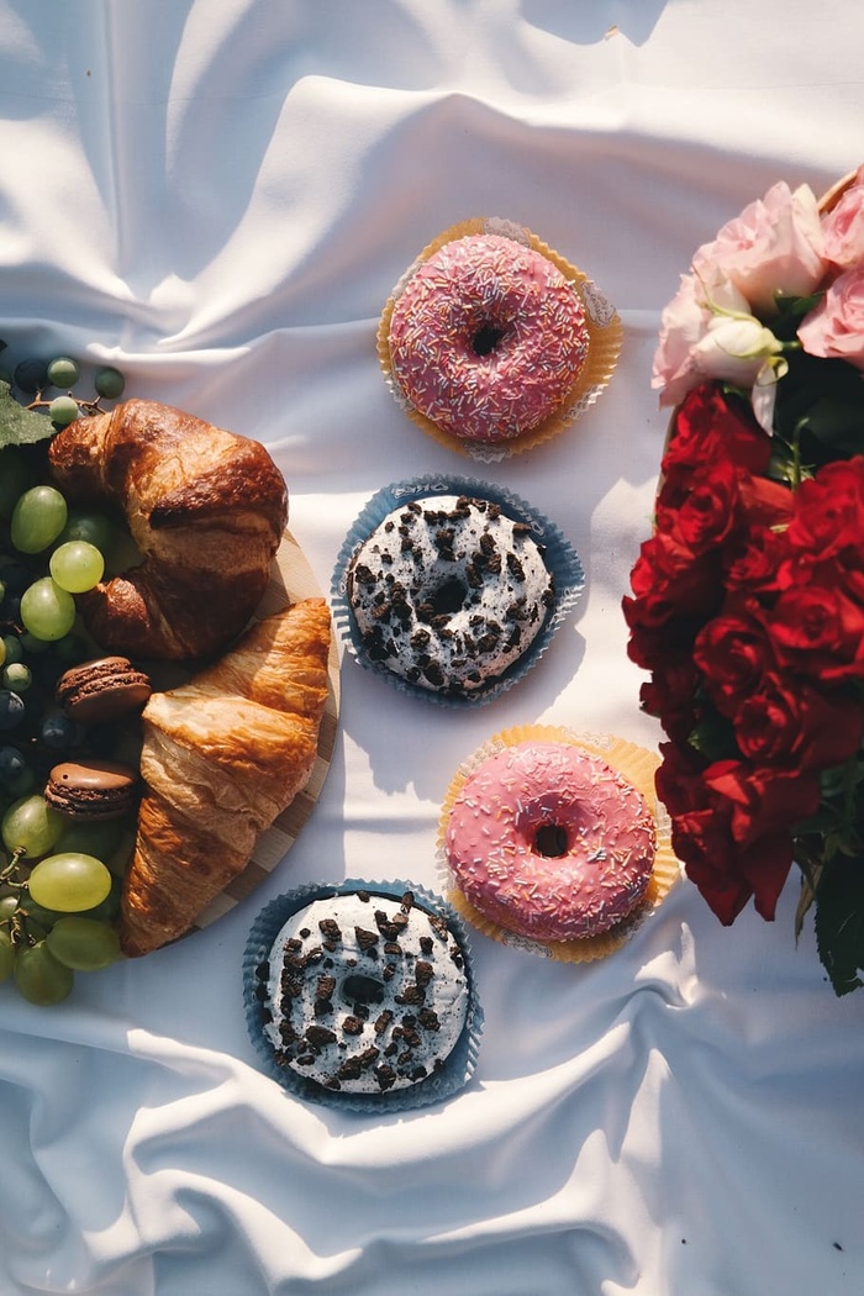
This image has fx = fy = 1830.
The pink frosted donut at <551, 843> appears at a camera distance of 76 centimeters.
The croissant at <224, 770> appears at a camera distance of 70 centimeters.
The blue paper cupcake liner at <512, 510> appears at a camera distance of 75 centimeters.
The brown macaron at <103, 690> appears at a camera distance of 70 centimeters.
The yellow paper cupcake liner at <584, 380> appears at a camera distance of 75 centimeters.
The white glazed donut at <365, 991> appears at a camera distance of 73 centimeters.
